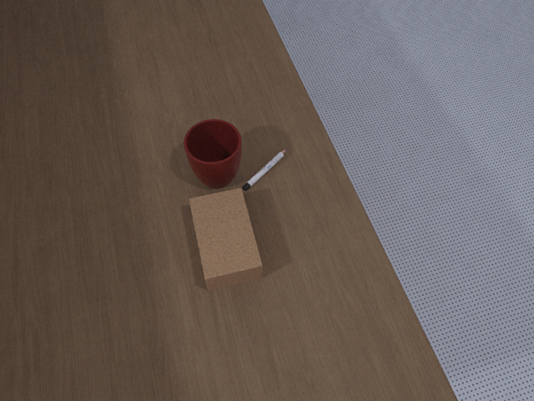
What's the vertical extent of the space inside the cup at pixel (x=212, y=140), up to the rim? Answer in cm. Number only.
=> 9
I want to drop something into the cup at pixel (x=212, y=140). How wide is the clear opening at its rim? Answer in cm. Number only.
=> 9
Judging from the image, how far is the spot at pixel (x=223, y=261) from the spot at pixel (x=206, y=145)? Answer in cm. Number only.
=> 23
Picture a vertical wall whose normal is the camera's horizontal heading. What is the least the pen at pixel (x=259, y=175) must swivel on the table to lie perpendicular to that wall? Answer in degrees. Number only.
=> 40
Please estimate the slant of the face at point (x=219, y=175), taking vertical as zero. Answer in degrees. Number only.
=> 5
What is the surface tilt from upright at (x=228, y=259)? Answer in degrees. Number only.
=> 90
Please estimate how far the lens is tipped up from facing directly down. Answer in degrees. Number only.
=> 31
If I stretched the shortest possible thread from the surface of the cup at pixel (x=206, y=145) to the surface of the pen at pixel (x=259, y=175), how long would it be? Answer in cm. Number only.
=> 2
